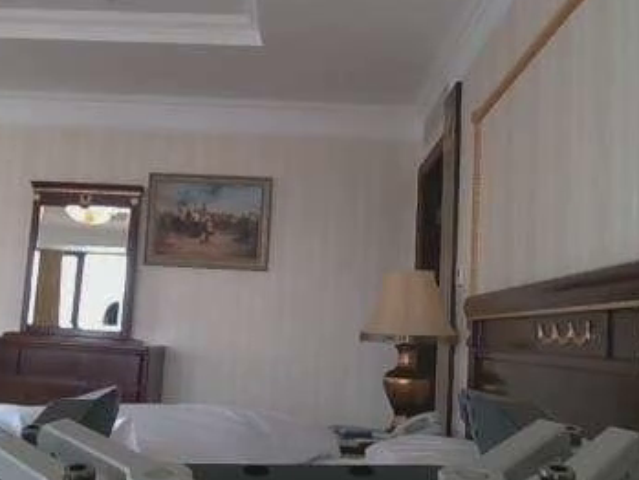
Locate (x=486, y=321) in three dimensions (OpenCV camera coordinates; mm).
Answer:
(568, 281, 2529)

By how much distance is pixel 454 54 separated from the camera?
3.54 meters

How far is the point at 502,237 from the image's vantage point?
2.59 metres

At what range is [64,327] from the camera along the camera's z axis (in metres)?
4.34

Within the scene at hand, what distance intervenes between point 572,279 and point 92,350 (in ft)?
9.51

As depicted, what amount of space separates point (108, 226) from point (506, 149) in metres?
2.71

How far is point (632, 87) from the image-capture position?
1613 millimetres

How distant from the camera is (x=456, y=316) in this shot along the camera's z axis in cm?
322.3

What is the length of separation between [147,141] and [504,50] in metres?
2.55

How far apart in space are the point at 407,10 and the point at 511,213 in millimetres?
1251

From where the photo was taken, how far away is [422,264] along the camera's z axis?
4332 millimetres

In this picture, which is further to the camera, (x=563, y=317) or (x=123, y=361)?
(x=123, y=361)

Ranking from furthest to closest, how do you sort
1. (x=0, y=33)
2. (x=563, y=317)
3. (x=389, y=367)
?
1. (x=389, y=367)
2. (x=0, y=33)
3. (x=563, y=317)

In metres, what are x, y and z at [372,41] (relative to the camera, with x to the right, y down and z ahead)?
(0.260, -0.990, 3.610)

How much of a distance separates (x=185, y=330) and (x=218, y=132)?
127.1 centimetres

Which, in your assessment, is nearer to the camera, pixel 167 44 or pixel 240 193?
pixel 167 44

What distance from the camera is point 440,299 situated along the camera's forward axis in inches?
125.53

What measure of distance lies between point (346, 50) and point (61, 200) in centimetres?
204.7

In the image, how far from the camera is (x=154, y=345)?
161.88 inches

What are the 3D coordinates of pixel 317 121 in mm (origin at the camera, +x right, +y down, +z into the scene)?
(-17, -751, 4591)

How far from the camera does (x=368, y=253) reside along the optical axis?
449.1 cm

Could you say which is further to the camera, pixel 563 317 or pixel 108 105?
pixel 108 105

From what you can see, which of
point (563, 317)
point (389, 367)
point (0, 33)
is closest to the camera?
point (563, 317)
